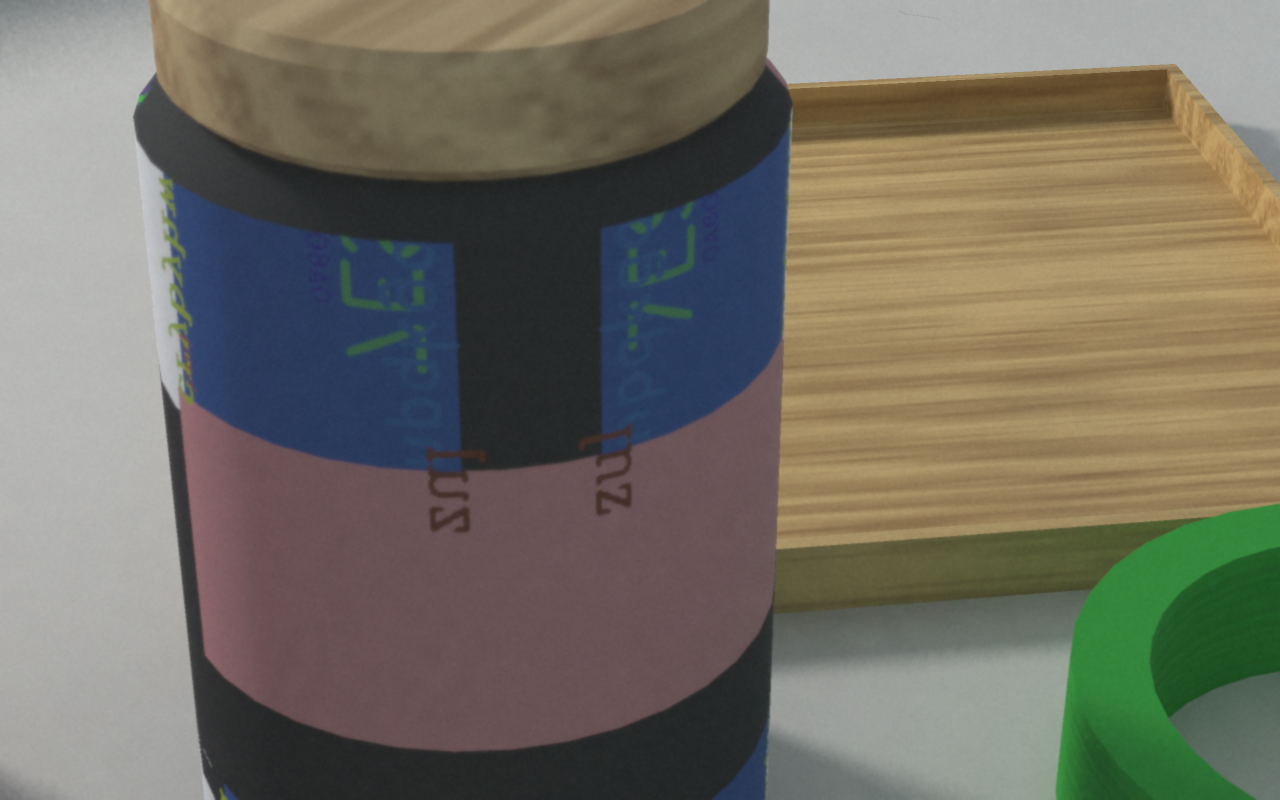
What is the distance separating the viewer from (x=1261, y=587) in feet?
1.247

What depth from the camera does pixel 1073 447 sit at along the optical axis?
1.455 ft

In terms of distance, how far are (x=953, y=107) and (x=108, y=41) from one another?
0.692ft

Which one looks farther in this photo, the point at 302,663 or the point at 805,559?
the point at 805,559

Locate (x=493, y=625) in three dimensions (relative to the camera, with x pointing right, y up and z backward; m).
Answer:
(-0.017, -0.027, -0.294)

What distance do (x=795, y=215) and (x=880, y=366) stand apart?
6.7 cm

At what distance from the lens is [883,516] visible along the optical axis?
423 mm

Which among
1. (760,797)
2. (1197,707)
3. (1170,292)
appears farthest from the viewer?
(1170,292)

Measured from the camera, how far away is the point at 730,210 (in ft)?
0.932

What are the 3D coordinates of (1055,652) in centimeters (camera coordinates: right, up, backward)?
(6.6, -4.0, -39.4)

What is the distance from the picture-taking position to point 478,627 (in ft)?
0.964

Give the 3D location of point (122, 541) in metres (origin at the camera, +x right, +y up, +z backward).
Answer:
(-0.088, -0.024, -0.421)

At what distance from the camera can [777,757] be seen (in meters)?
0.371

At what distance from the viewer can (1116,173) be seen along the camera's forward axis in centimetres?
54.5

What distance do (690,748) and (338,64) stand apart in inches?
4.08

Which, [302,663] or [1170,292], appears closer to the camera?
[302,663]

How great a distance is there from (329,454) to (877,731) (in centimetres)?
12.4

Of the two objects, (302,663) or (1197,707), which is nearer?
(302,663)

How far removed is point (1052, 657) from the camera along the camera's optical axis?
393mm

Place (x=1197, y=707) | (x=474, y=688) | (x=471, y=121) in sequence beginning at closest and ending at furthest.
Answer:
1. (x=471, y=121)
2. (x=474, y=688)
3. (x=1197, y=707)

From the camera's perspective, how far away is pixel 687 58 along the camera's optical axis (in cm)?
27.4

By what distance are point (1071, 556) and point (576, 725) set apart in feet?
0.424
